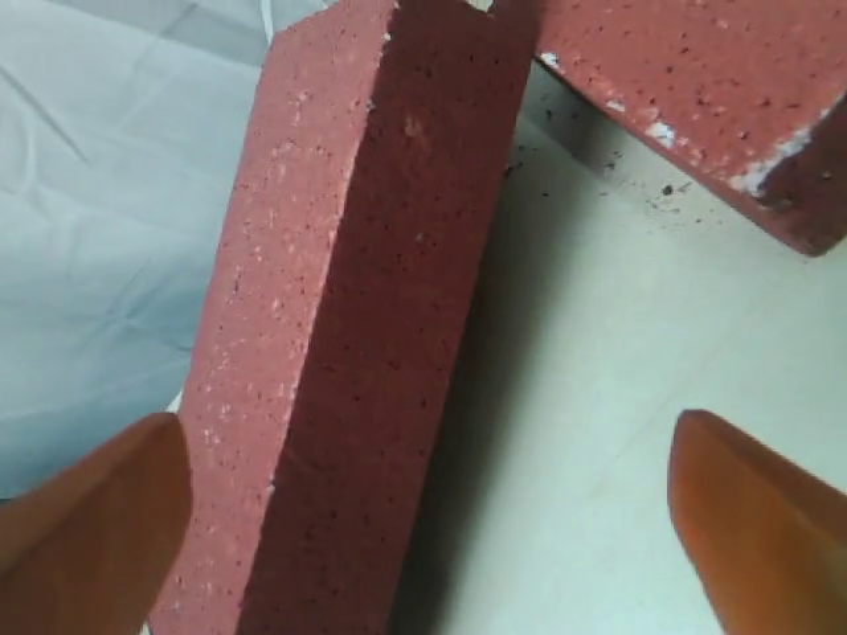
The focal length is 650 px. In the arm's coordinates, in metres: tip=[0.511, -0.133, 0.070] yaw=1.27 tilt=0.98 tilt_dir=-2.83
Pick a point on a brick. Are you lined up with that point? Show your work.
Brick: at (380, 128)
Going straight down, the gripper lands at: (644, 498)
Gap right in the image ≈ -0.025 m
Gap up in the image ≈ 0.091 m
Image right, in the arm's axes = (cos(yaw), sin(yaw)) = (cos(1.27), sin(1.27)) = (0.296, 0.955)
Image up, in the arm's axes = (-sin(yaw), cos(yaw)) = (-0.955, 0.296)
Move = gap right * image right + gap up * image up = -0.025 * (0.296, 0.955) + 0.091 * (-0.955, 0.296) = (-0.094, 0.003) m
Goal = tip + move = (0.511, -0.133) + (-0.094, 0.003) = (0.417, -0.130) m
Distance to move = sqrt((-0.094)^2 + 0.003^2) = 0.094 m
Lined up (within 0.02 m)? 0.094 >= 0.02, so no
